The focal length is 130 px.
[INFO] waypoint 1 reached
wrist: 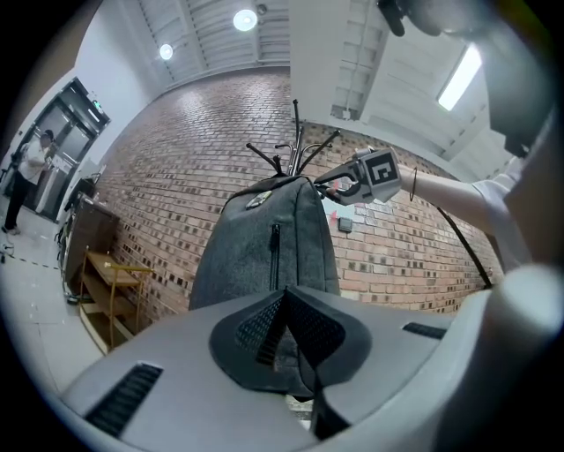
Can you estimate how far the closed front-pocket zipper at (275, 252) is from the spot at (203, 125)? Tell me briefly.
About 76 inches, straight-line.
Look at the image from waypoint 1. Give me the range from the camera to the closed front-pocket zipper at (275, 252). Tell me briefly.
I'd estimate 8 inches.
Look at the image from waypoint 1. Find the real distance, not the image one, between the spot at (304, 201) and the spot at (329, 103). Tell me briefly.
They're about 59 inches apart.
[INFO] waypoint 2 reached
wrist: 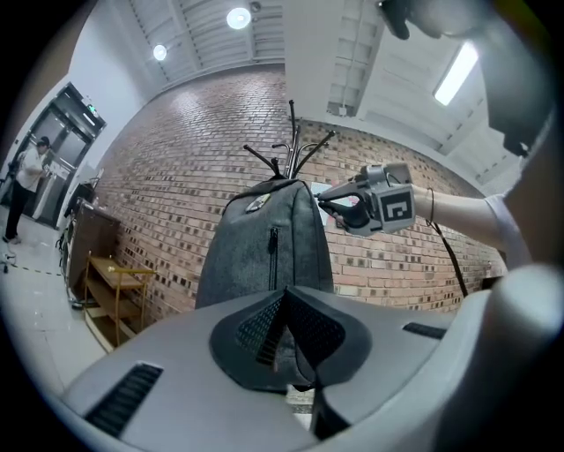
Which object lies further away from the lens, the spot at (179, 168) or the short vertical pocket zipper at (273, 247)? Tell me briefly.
The spot at (179, 168) is further.
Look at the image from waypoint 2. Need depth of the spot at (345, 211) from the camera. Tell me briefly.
I'd say 10 inches.
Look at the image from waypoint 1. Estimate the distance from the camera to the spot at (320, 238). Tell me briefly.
The spot at (320, 238) sits about 8 inches away.
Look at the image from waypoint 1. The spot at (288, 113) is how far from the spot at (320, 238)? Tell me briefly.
About 66 inches apart.
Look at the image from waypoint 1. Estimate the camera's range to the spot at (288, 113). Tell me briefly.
About 50 inches from the camera.
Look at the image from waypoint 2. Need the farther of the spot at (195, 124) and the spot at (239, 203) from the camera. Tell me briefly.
That would be the spot at (195, 124).
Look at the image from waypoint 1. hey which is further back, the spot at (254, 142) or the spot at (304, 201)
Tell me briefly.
I think the spot at (254, 142).
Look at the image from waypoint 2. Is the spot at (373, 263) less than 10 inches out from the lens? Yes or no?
no
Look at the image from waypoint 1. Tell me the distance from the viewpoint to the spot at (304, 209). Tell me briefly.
Its depth is about 9 inches.
